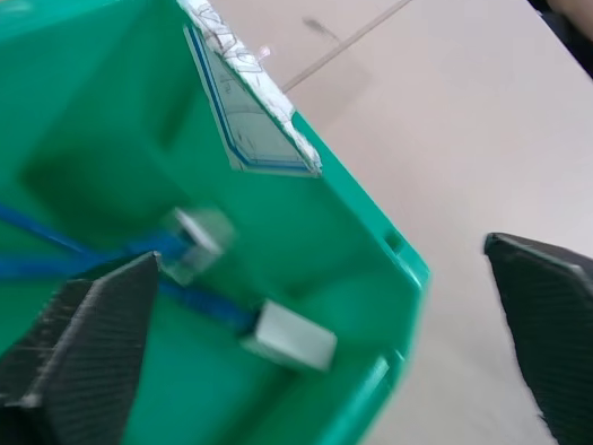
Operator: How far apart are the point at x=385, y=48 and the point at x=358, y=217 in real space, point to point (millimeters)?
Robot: 222
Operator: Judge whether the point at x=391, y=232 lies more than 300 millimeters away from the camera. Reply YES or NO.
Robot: NO
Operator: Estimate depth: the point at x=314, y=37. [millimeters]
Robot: 305
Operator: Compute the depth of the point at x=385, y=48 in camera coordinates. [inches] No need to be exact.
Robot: 13
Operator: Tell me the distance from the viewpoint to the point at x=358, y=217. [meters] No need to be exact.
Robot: 0.16
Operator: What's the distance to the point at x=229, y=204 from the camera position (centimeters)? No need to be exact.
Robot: 19
